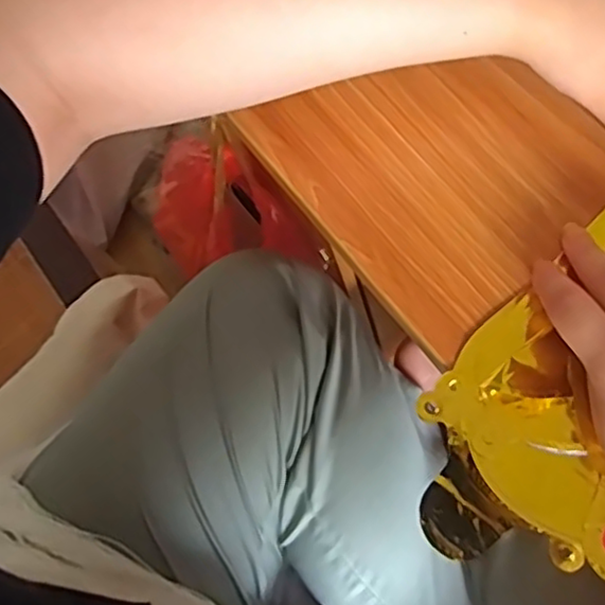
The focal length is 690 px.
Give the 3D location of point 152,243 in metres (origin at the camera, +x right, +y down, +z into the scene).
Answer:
(-0.241, -0.103, 1.234)

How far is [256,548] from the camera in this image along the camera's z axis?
20.85 inches

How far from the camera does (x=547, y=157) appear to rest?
36.8 cm

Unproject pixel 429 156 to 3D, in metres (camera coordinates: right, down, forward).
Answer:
(0.073, -0.083, 0.381)

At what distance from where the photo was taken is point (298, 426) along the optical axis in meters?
0.517

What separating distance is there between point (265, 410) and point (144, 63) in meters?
0.275

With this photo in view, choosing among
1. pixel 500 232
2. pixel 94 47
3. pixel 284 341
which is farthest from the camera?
pixel 284 341

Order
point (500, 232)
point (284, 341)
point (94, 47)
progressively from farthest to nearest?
point (284, 341) → point (500, 232) → point (94, 47)

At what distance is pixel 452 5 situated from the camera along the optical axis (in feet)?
1.067

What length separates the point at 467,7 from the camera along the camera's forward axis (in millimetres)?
325

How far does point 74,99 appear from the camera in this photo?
0.325 m

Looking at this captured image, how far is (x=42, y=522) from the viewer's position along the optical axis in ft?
1.748

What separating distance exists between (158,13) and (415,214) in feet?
0.518

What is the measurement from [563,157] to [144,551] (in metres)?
0.398

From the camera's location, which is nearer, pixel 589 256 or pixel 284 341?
pixel 589 256

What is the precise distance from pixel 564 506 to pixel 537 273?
0.114 meters

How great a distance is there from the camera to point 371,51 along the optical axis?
1.100 feet

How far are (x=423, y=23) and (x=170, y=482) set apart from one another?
0.361m

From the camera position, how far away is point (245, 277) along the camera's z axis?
21.47 inches

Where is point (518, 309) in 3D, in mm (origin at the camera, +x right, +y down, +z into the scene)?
(111, 3, 338)

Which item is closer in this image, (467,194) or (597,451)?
(597,451)

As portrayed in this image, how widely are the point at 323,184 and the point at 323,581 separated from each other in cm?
29.9
